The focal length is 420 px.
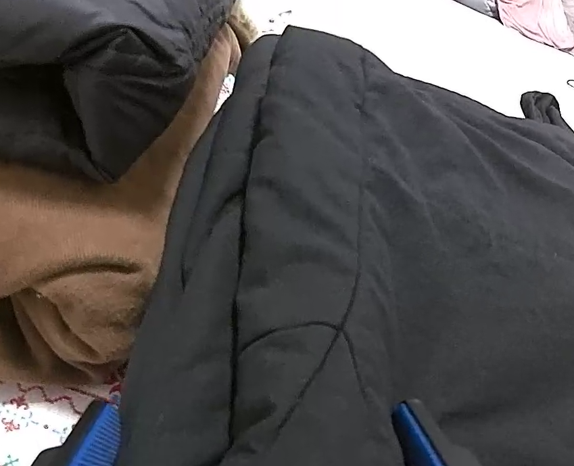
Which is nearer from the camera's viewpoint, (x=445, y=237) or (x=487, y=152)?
(x=445, y=237)

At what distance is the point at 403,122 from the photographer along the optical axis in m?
0.178

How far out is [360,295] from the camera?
0.379ft

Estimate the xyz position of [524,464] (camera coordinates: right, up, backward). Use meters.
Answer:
(0.083, -0.073, -0.109)

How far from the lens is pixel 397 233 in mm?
145

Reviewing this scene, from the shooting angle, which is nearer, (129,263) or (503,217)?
(129,263)

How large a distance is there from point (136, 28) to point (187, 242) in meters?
0.070

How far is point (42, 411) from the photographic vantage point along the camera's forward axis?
136mm

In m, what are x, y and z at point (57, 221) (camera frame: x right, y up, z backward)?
(-0.072, 0.006, -0.120)

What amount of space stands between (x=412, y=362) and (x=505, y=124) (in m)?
0.174

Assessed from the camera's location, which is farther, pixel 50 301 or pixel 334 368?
pixel 50 301

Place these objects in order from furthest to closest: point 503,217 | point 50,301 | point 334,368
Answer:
point 503,217 > point 50,301 > point 334,368

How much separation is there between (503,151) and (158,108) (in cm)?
16.6

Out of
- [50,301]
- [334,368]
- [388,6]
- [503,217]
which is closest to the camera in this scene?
[334,368]

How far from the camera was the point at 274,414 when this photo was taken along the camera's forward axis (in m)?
0.088

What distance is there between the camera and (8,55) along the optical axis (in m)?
0.091

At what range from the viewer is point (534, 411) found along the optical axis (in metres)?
0.120

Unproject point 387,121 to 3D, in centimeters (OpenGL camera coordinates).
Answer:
(4.3, 4.9, -17.4)

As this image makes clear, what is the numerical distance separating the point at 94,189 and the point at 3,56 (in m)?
0.057

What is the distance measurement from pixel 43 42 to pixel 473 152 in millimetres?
177

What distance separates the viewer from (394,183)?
0.152m

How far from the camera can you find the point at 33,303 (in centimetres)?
12.3

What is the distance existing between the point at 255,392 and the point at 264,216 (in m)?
0.053
